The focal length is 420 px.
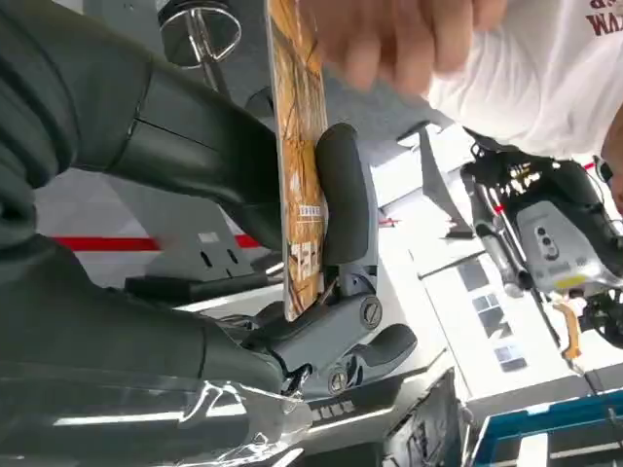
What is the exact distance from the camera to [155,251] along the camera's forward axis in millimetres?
1058

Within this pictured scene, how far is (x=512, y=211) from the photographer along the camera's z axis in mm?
1760

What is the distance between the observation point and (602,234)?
1.485 metres

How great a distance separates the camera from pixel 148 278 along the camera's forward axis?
106.1cm

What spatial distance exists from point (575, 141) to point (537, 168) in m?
1.177

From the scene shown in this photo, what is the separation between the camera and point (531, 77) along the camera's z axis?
587 millimetres

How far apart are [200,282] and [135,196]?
308mm

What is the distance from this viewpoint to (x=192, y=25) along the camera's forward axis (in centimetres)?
156.1

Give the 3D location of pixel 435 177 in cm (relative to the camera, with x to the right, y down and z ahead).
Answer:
(105.4, -47.5, 353.0)

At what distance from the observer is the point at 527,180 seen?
1744mm

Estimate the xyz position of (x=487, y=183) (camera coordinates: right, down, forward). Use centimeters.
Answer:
(80.3, -22.9, 188.8)

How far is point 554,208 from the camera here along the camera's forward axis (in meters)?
1.579

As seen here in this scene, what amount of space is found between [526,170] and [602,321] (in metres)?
0.683

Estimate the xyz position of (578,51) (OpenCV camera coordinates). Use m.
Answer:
(0.376, -0.258, 0.574)

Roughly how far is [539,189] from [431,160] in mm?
1916

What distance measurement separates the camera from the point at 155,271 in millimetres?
1057
